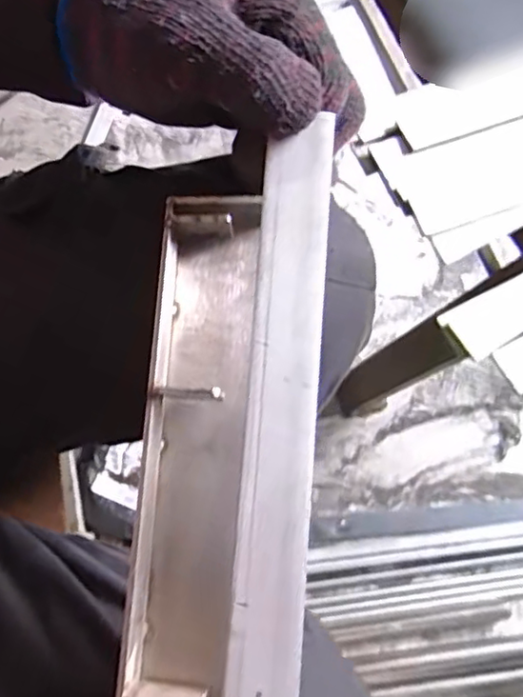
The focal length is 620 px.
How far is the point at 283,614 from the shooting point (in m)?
0.229

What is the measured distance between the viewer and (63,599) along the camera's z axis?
0.905 ft

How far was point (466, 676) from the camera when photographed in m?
0.697

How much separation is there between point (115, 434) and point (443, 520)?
0.490 metres

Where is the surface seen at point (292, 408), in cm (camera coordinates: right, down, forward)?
(0.9, 1.9, 23.2)

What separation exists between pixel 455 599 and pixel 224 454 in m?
0.551

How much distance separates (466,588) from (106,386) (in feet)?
1.731

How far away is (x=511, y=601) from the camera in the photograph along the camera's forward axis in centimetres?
72.3

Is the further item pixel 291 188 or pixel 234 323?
pixel 234 323

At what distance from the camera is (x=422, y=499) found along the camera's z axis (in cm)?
74.3

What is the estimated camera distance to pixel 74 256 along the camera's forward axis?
0.288 m

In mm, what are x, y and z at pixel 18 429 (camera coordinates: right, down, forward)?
(-139, 42, 341)

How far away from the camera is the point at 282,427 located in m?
0.233

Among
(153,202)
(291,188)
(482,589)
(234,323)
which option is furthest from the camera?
(482,589)

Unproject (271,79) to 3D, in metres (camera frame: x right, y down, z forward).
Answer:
(0.002, -0.100, 0.214)

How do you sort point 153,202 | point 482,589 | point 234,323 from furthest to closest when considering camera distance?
1. point 482,589
2. point 153,202
3. point 234,323

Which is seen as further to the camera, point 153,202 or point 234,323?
point 153,202

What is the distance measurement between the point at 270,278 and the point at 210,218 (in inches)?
1.62

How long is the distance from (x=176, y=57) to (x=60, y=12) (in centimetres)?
6.8

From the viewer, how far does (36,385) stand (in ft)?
1.098

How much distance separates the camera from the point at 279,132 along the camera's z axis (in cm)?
23.0

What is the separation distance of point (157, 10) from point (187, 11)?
11 mm
